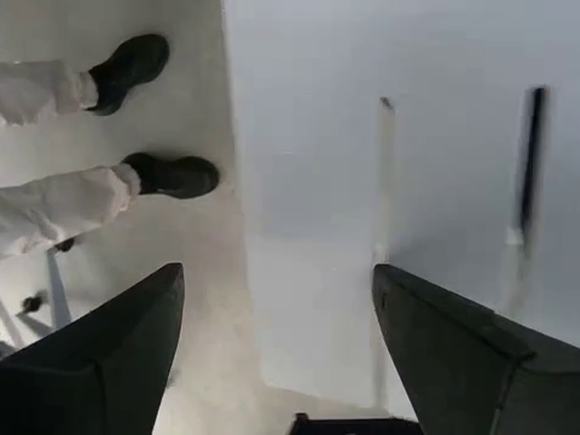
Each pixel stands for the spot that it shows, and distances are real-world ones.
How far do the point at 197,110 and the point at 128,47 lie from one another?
23.2cm

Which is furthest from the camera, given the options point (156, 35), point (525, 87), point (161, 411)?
point (161, 411)

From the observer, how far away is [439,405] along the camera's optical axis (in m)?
0.081

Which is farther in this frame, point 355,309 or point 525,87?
point 355,309

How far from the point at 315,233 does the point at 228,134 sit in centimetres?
93.1

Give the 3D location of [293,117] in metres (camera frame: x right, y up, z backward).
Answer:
(0.001, 0.029, -0.116)

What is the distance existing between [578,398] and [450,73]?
76 millimetres

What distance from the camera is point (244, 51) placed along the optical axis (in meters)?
0.114

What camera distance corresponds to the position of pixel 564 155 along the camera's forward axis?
0.100 m

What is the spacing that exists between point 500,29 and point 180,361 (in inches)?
54.93

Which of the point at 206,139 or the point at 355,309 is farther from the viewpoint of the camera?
the point at 206,139

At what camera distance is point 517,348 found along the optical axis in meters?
0.066

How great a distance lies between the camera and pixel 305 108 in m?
0.114

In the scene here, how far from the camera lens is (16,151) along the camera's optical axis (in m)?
1.274

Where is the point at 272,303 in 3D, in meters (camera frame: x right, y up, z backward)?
(-0.007, -0.030, -0.138)

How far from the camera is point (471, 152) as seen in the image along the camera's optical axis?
0.346ft

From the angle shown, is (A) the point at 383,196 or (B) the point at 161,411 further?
(B) the point at 161,411

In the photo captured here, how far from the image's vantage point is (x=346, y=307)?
13.0cm

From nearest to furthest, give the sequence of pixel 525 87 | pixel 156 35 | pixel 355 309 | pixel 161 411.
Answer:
1. pixel 525 87
2. pixel 355 309
3. pixel 156 35
4. pixel 161 411

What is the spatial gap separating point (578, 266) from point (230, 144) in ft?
3.164

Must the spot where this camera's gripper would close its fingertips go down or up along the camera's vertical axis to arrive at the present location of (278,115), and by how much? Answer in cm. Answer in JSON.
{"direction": "up", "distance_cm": 4.9}

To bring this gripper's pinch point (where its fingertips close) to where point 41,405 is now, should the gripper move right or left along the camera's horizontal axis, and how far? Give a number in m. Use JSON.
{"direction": "left", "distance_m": 0.028}

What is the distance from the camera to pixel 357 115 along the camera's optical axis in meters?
0.110

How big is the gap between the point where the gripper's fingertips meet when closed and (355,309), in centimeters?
3.1

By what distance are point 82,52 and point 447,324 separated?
126.9 cm

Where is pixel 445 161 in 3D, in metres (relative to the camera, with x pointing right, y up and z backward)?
(0.041, 0.015, -0.108)

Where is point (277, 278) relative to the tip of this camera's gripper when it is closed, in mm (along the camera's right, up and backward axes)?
(-4, -2, -25)
